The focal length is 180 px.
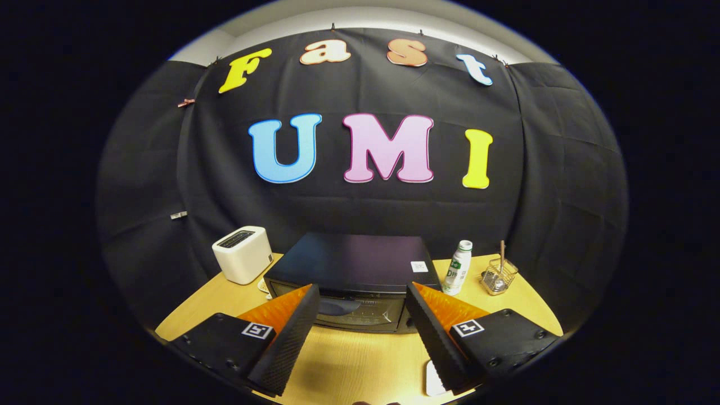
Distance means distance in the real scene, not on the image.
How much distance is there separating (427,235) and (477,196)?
32.2cm

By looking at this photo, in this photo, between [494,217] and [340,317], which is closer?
[340,317]

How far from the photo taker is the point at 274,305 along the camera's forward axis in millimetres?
97

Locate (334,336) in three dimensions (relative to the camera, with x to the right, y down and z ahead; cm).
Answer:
(-6.8, 33.4, 32.3)

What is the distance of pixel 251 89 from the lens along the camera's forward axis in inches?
21.30

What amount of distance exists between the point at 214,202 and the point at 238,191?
163 mm

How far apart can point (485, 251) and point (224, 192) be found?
136.6 centimetres

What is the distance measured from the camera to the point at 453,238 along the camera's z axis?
807 mm

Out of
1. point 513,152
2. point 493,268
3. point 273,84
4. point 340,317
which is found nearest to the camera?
point 340,317

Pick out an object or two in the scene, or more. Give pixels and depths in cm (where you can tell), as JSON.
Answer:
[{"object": "black toaster oven", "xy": [351, 281], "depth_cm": 28.7}, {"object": "wooden table", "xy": [360, 365]}, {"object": "white pop-up toaster", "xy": [243, 254], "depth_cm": 45.6}, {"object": "small wire basket", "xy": [498, 275]}, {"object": "green label", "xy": [458, 265], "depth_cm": 43.1}]

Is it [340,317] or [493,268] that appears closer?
[340,317]

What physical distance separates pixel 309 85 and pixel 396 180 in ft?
1.978

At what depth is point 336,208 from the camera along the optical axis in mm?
734

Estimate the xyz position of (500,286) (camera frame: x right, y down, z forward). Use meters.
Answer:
(0.424, 0.273, 0.407)

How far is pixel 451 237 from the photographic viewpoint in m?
0.804

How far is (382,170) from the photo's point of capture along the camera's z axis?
700mm

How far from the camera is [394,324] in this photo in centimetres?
29.9

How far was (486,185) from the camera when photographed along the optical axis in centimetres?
73.8
